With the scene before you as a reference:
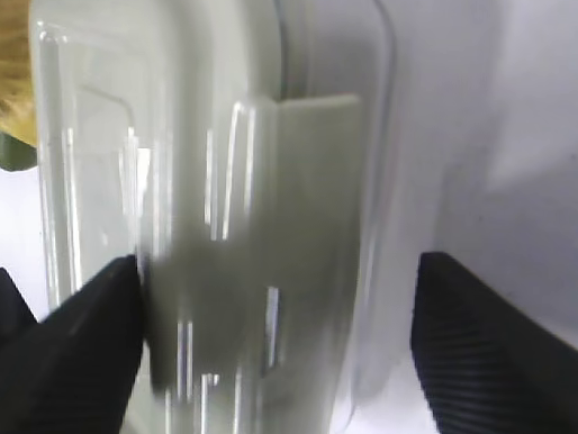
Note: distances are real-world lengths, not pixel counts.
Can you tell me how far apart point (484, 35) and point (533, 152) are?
0.087ft

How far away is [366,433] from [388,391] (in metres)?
0.019

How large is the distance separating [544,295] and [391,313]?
0.043 metres

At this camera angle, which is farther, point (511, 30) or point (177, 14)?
point (511, 30)

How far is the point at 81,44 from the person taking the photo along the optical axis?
0.355 feet

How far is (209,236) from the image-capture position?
9.1cm

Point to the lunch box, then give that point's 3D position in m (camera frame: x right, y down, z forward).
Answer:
[202,208], at (-0.014, -0.001, 0.090)

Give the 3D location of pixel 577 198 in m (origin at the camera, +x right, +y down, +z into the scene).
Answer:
(0.055, -0.004, 0.107)

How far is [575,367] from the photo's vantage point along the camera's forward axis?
0.079 meters

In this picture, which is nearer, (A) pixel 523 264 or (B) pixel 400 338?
(A) pixel 523 264

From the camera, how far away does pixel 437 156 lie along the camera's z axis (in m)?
0.129

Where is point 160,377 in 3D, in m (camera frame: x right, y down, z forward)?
(-0.025, 0.031, 0.109)

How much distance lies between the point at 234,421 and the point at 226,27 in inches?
2.63

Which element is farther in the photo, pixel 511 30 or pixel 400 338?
pixel 400 338

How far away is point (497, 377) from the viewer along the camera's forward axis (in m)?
0.083

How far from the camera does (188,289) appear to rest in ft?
0.315

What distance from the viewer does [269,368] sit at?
9.5 cm

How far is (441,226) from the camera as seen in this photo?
0.434 ft
